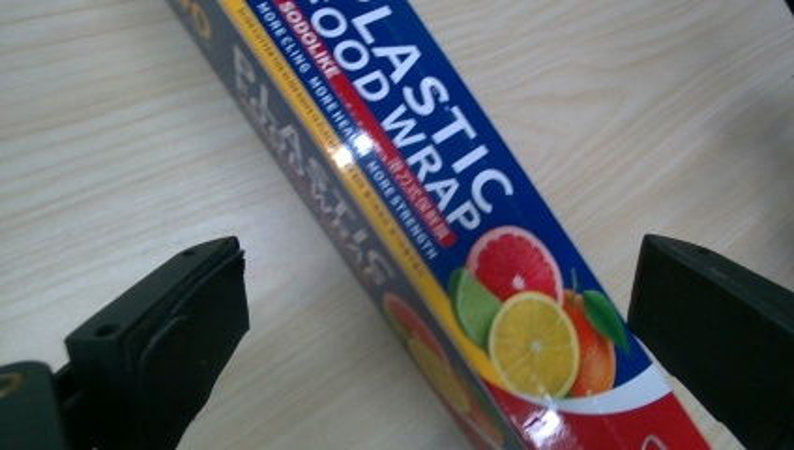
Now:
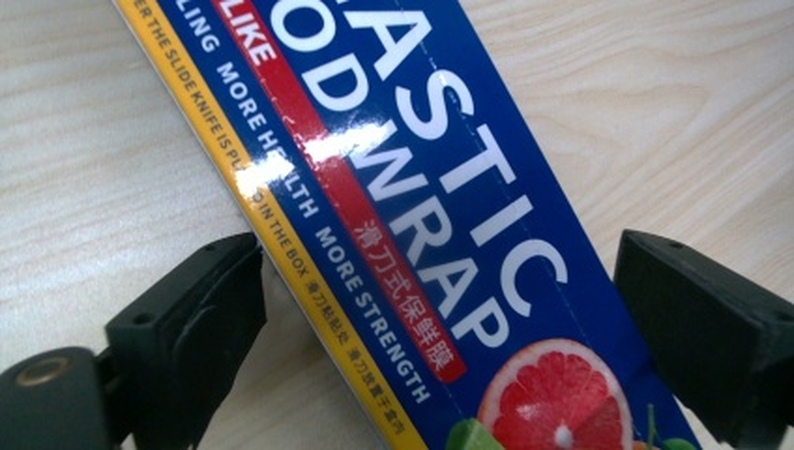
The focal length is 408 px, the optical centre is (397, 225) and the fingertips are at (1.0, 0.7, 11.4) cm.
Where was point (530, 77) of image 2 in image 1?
[490, 89]
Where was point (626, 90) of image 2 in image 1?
[562, 95]
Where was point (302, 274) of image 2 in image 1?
[361, 187]
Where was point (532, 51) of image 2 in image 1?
[489, 70]
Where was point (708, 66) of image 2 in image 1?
[623, 75]
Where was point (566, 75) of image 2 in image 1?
[516, 86]
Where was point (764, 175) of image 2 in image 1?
[676, 152]
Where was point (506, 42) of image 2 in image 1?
[469, 65]
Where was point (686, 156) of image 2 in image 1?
[613, 139]
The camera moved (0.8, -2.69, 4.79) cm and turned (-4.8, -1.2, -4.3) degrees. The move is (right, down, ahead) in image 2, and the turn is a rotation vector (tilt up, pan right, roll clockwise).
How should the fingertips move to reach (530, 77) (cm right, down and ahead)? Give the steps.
Same point in image 1: (490, 89)
Lens distortion: small
Without the rotation = (490, 89) rotated by (4.8, 1.2, 4.3) degrees = (514, 57)
Parallax in y = 57 - 77 = -20 px
Pixels from centre = 57 - 225 = -168 px
Depth = (focal length × move down - pixels from centre × move ahead) / parallax = (408 × (-2.69) - (-168) × 4.79) / (-20) = (-1097.52 - (-804.72)) / (-20) = -292.8 / (-20) = 14.6 cm
Right of the camera = (x - centre x) × depth / focal length = (530 - 397) × 14.6 / 408 = 4.8 cm
Down from the camera = (y - centre y) × depth / focal length = (77 - 225) × 14.6 / 408 = -5.3 cm
Offset = (right, down, depth) - fingertips = (4.8, -5.3, 14.6) - (1.0, 0.7, 11.4) = (3.8, -6.0, 3.2) cm
Would the fingertips close on that exact spot? no
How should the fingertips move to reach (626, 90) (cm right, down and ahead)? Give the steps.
Same point in image 1: (562, 95)
Lens distortion: small
Without the rotation = (562, 95) rotated by (4.8, 1.2, 4.3) degrees = (588, 69)
Parallax in x = 588 - 626 = -38 px
Pixels from centre = 588 - 397 = 191 px
Depth = (focal length × move right - pixels from centre × move ahead) / parallax = (408 × 0.8 - 191 × 4.79) / (-38) = (326.4 - 914.89) / (-38) = -588.49 / (-38) = 15.5 cm
Right of the camera = (x - centre x) × depth / focal length = (626 - 397) × 15.5 / 408 = 8.7 cm
Down from the camera = (y - centre y) × depth / focal length = (90 - 225) × 15.5 / 408 = -5.1 cm
Offset = (right, down, depth) - fingertips = (8.7, -5.1, 15.5) - (1.0, 0.7, 11.4) = (7.7, -5.8, 4.1) cm
Would the fingertips close on that exact spot? no
